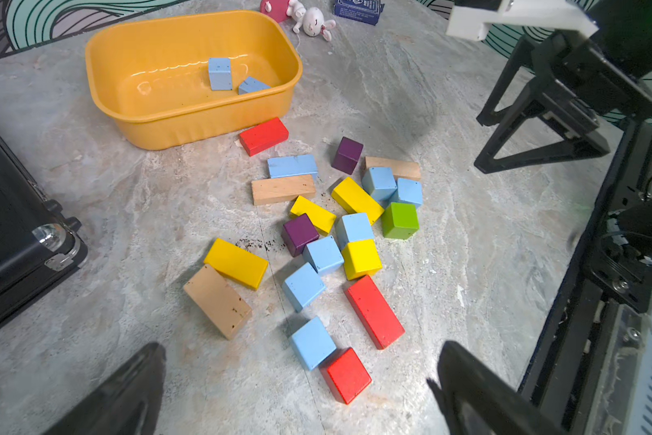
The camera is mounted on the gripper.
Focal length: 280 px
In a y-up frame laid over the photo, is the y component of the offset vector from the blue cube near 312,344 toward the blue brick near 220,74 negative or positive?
positive
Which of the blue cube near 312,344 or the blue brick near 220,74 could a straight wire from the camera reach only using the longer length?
the blue brick
